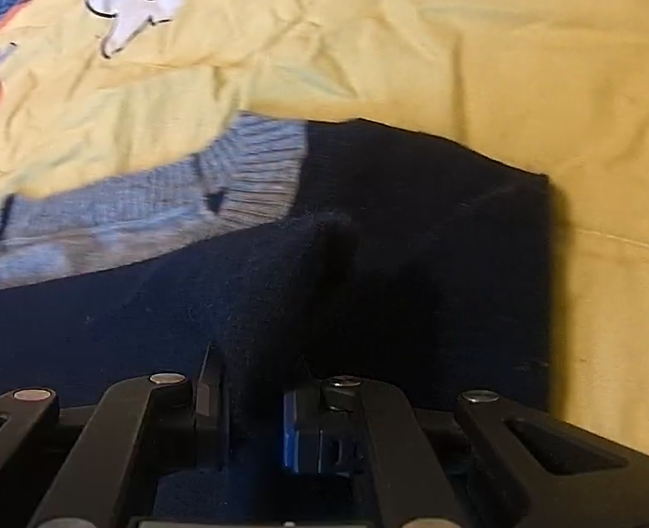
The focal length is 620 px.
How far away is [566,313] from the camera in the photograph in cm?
15.2

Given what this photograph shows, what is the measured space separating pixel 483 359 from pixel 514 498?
3.34 inches

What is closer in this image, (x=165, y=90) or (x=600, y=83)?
(x=600, y=83)

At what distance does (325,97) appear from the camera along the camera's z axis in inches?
8.64

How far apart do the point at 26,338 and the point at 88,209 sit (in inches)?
2.56

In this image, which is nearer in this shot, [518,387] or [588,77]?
[518,387]

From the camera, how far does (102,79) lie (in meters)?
0.300

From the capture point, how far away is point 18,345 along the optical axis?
0.793 feet

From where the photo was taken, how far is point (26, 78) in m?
0.355

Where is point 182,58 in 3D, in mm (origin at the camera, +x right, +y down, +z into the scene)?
(-65, -95, 271)

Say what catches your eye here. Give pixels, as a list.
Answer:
- sweater [193, 317]

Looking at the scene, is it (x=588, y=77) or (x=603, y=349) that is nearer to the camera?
(x=603, y=349)

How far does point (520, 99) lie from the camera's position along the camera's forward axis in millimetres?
180

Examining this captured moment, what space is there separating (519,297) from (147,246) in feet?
0.477

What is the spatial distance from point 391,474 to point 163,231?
0.180m

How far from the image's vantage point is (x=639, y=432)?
0.132 m

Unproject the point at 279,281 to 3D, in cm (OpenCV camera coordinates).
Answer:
(-1.0, 0.4, 14.2)

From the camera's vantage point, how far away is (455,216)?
0.171 m
